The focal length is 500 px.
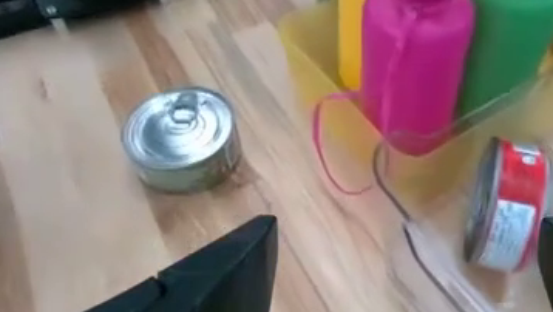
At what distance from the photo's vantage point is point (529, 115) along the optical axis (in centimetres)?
35.8

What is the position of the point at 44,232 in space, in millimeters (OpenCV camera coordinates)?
(-165, 55, 395)

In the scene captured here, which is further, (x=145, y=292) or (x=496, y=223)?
(x=496, y=223)

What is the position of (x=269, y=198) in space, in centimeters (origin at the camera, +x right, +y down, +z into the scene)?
(-0.4, 3.2, 39.2)

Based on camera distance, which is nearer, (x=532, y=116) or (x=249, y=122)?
(x=532, y=116)

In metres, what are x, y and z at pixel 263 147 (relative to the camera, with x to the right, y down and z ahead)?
(-0.009, -0.007, 0.425)

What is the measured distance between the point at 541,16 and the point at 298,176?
0.212m

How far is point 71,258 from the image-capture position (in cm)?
37.8

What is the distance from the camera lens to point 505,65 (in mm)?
338

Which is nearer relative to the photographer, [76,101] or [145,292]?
[145,292]

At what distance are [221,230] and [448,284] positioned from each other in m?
0.166

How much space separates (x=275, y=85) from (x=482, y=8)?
208mm

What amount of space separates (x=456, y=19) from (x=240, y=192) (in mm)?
205

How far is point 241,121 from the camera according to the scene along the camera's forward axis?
447 mm

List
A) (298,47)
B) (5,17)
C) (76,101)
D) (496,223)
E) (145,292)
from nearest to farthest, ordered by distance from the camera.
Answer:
(145,292), (496,223), (298,47), (76,101), (5,17)

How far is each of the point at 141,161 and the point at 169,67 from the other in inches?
5.72

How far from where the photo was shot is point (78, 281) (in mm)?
366

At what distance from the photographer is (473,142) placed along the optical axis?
1.106 ft

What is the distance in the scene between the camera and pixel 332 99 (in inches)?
14.61

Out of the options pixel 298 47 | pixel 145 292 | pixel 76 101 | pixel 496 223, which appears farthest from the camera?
pixel 76 101

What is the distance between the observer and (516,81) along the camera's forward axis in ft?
1.138

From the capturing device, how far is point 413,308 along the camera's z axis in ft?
1.059

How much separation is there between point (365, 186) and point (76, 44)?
0.332m
